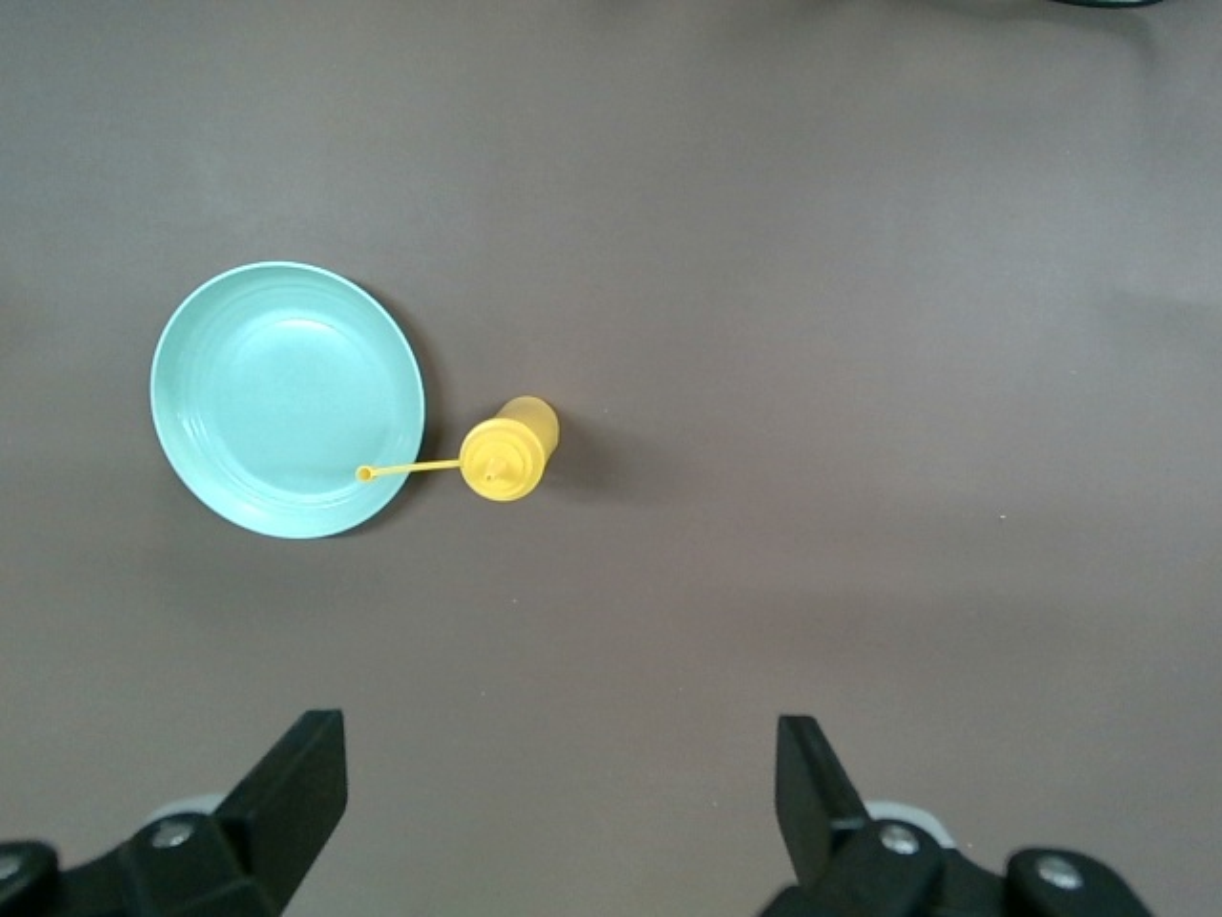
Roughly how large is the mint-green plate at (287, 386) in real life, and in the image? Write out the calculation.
Real size ≈ 19.8 cm
Edge pixels: (187, 299), (388, 500)
Size in pixels = √((388 − 187)² + (500 − 299)²) = 284 px
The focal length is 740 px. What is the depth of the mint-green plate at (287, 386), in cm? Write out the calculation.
Depth = focal length × real size ÷ size in pixels = 740 × 19.8 ÷ 284 = 51.6 cm
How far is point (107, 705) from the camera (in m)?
0.595
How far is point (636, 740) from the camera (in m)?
0.595
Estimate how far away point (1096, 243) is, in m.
0.528
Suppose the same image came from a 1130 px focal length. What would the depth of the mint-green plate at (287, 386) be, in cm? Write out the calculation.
Depth = focal length × real size ÷ size in pixels = 1130 × 19.8 ÷ 284 = 78.8 cm
